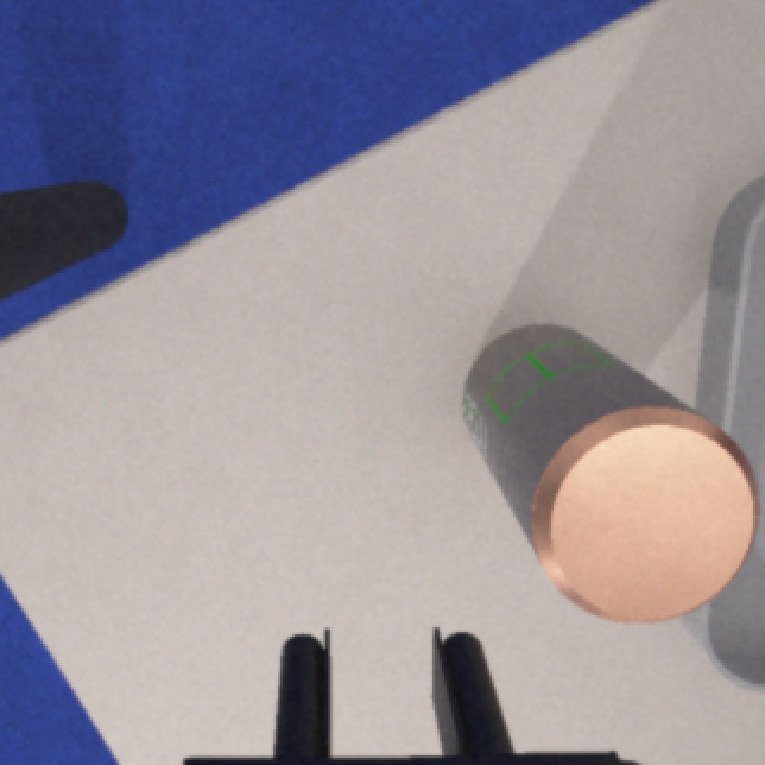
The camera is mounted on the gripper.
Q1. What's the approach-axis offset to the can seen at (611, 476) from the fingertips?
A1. approx. 3 in

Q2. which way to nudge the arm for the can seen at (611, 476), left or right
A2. right

